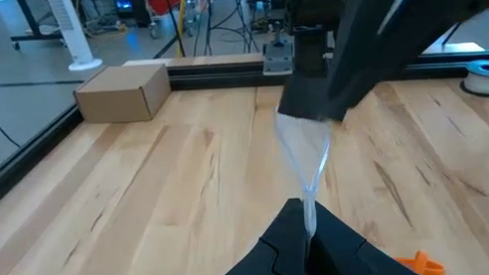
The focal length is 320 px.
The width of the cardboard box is 0.139 m.
